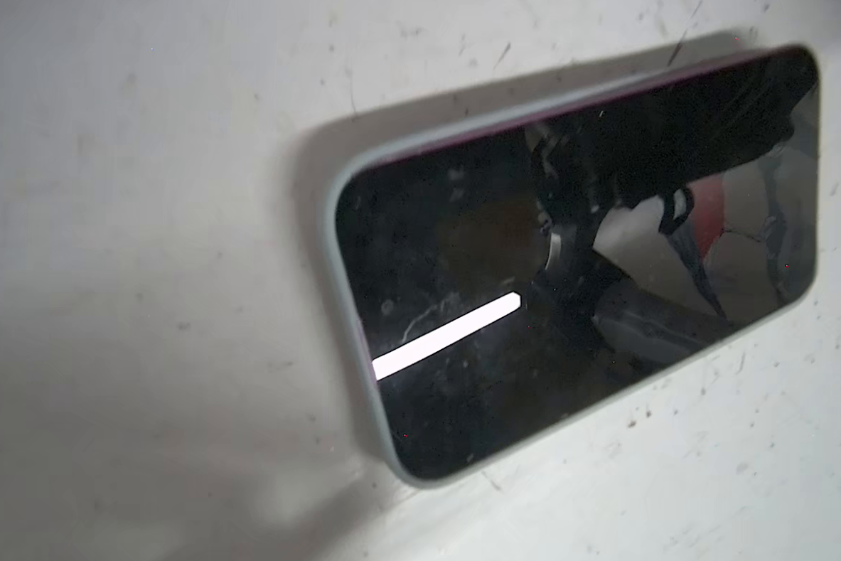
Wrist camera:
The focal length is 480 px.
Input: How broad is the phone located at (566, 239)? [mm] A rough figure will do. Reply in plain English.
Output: Width-wise, the phone located at (566, 239) comes in at 72mm.
